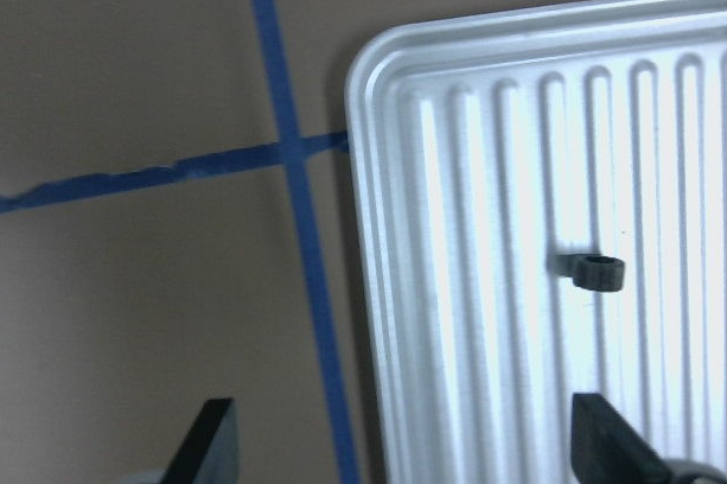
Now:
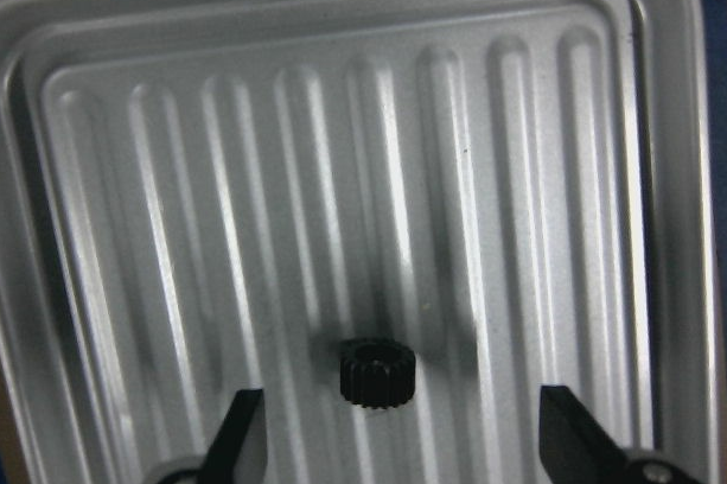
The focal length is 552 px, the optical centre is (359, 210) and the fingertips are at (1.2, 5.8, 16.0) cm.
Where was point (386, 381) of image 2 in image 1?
[613, 275]
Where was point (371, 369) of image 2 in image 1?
[603, 267]
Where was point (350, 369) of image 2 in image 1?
[587, 267]
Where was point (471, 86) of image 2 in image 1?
[664, 86]
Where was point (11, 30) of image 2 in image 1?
[384, 52]
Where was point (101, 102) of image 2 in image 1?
[424, 96]
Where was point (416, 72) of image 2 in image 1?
[630, 77]
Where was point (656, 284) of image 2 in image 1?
out of view
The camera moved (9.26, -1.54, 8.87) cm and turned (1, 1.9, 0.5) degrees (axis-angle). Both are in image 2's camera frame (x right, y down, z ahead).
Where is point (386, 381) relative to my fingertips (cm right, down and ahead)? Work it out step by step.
Match in image 1: (613, 275)
Lens distortion: small
With the camera's turn undone = (613, 275) rotated by (-1, -1.9, -0.5) degrees = (592, 282)
Disparity in x = 592 - 386 = 206 px
Pixels from centre = 592 - 359 = 233 px
Depth = (focal length × move right - pixels from centre × move ahead) / disparity = (552 × 9.26 - 233 × 8.87) / 206 = (5111.52 - 2066.71) / 206 = 3044.81 / 206 = 14.8 cm
Right of the camera = (x - centre x) × depth / focal length = (386 - 359) × 14.8 / 552 = 0.7 cm
Down from the camera = (y - centre y) × depth / focal length = (381 - 210) × 14.8 / 552 = 4.6 cm
Offset = (right, down, depth) - fingertips = (0.7, 4.6, 14.8) - (1.2, 5.8, 16.0) = (-0.5, -1.2, -1.2) cm
Would the fingertips close on that exact spot? maybe
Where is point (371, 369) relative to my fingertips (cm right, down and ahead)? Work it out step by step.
Match in image 1: (603, 267)
Lens distortion: small
With the camera's turn undone = (603, 267) rotated by (-1, -1.9, -0.5) degrees = (582, 274)
Disparity in x = 582 - 371 = 211 px
Pixels from centre = 582 - 359 = 223 px
Depth = (focal length × move right - pixels from centre × move ahead) / disparity = (552 × 9.26 - 223 × 8.87) / 211 = (5111.52 - 1978.01) / 211 = 3133.51 / 211 = 14.9 cm
Right of the camera = (x - centre x) × depth / focal length = (371 - 359) × 14.9 / 552 = 0.3 cm
Down from the camera = (y - centre y) × depth / focal length = (369 - 210) × 14.9 / 552 = 4.3 cm
Offset = (right, down, depth) - fingertips = (0.3, 4.3, 14.9) - (1.2, 5.8, 16.0) = (-0.9, -1.5, -1.1) cm
Would the fingertips close on that exact spot? maybe
